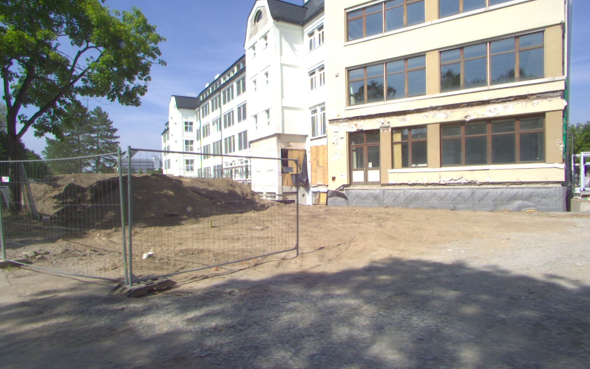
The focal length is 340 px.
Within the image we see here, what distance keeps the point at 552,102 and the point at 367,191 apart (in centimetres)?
1080

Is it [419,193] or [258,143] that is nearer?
[419,193]

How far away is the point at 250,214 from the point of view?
15284 mm

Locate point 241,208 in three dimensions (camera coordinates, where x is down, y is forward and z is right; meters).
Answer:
(1.27, 19.18, -3.01)

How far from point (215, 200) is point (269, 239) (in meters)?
11.8

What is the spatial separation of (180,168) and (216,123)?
16019 millimetres

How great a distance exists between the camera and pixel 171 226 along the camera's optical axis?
472 inches

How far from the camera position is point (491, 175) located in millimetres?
18979

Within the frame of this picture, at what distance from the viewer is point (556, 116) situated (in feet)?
57.4

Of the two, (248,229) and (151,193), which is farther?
(151,193)

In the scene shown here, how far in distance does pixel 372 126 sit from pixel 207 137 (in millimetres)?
51069

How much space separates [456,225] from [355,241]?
422cm

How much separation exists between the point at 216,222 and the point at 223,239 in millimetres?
3633

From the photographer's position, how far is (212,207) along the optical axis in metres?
16.6

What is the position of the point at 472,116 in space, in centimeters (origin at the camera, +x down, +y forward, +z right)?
(-372, 1945, 1006)

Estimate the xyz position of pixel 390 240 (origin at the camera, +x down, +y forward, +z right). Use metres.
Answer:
(1.42, 9.02, 2.53)

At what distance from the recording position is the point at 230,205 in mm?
19422

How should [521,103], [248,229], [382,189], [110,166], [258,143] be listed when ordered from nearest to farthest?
[248,229]
[521,103]
[382,189]
[258,143]
[110,166]

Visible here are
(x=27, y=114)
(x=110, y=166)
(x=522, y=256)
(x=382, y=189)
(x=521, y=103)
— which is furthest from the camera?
(x=110, y=166)

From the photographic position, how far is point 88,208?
1545cm

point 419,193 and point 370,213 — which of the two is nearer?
point 370,213

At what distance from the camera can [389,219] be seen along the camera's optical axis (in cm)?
1297

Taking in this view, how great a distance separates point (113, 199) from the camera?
14969mm
